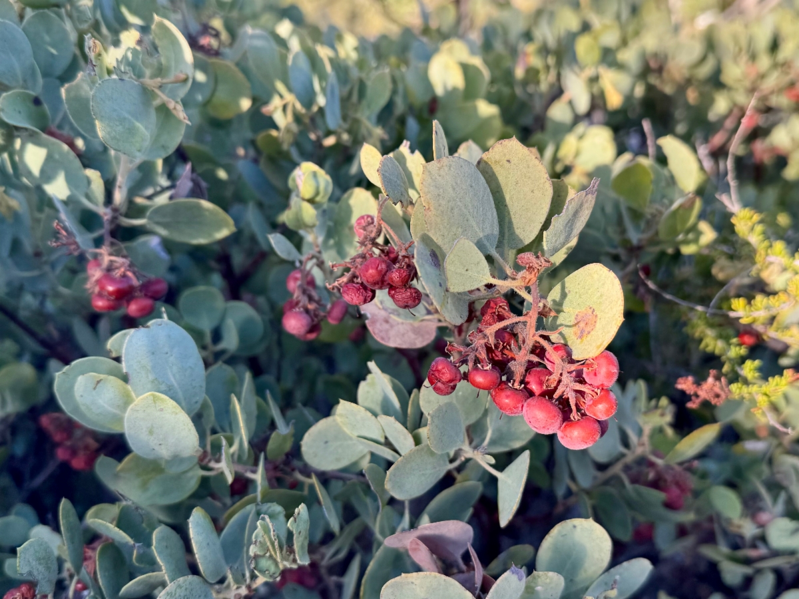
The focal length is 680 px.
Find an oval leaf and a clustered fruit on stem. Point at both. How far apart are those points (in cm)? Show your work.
Oval leaf: pixel (587, 309), depth ≈ 16.9 cm
Clustered fruit on stem: pixel (531, 367), depth ≈ 19.0 cm
Offset across the image ≈ 1.9 cm
Depth offset = 19.0 - 16.9 = 2.1 cm
Total distance = sqrt(offset across the image^2 + depth offset^2) = sqrt(1.9^2 + 2.1^2) = 2.8 cm
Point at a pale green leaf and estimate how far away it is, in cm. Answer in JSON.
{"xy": [516, 192], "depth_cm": 18.1}
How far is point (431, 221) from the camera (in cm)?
17.2
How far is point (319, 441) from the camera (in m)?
0.224
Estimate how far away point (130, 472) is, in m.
0.216
